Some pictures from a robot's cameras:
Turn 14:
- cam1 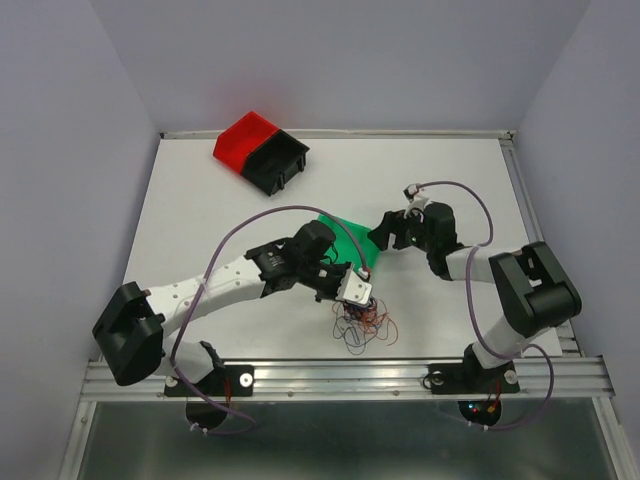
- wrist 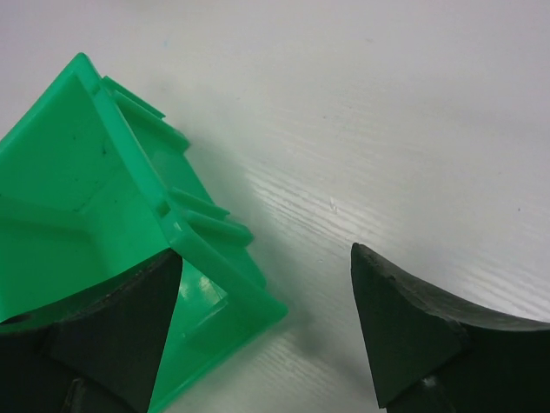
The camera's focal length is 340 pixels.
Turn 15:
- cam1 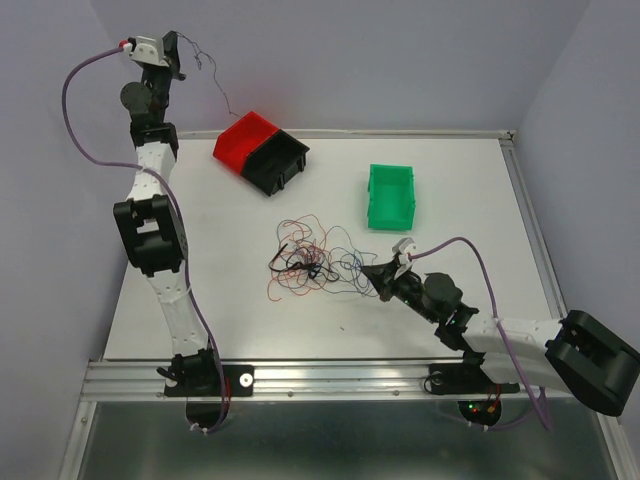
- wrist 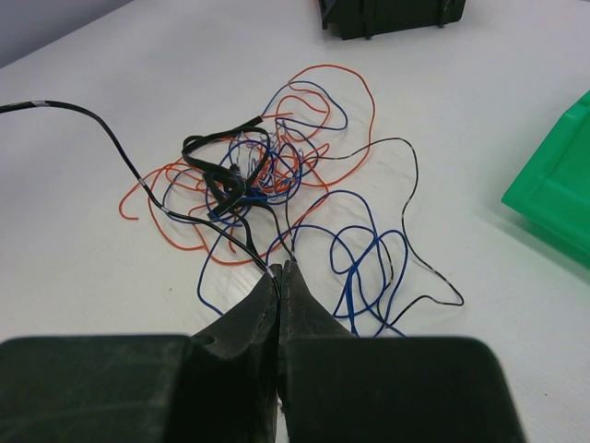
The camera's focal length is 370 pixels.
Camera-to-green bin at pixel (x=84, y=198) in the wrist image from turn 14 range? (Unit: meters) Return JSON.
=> {"estimate_m": 0.258}
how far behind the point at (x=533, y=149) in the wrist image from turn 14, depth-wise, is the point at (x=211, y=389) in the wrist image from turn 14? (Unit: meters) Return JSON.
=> {"estimate_m": 0.040}
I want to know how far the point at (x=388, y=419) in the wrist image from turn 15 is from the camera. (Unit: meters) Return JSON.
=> {"estimate_m": 0.029}
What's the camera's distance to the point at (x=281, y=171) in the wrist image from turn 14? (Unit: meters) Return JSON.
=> {"estimate_m": 0.214}
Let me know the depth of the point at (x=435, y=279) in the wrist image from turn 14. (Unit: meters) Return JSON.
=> {"estimate_m": 0.165}
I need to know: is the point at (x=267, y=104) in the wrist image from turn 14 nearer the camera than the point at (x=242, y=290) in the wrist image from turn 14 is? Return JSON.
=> {"estimate": false}
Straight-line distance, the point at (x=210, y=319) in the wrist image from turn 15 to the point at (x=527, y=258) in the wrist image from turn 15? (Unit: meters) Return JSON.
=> {"estimate_m": 0.233}
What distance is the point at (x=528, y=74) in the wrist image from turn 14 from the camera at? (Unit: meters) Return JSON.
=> {"estimate_m": 0.169}
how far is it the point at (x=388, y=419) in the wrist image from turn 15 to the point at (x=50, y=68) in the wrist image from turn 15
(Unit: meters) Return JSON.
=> {"estimate_m": 0.645}
